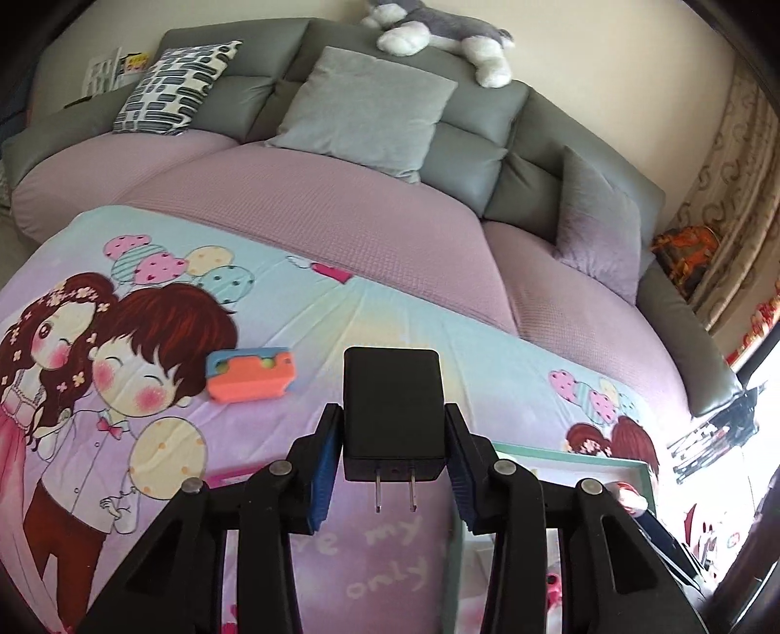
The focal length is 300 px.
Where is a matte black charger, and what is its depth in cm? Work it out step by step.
Pixel: (394, 392)
Endpoints: (394, 348), (394, 481)
Size in pixels = 481 - 348 = 133 px
True size ~ 5.4 cm
Depth = focal length * true size / size in pixels = 300 * 5.4 / 133 = 12.2 cm
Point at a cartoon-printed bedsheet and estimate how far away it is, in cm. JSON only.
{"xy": [134, 370], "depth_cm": 17.6}
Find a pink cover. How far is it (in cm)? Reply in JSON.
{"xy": [561, 309], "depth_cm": 51.0}
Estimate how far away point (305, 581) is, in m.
0.138
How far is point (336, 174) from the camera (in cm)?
55.6
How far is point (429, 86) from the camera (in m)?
0.604
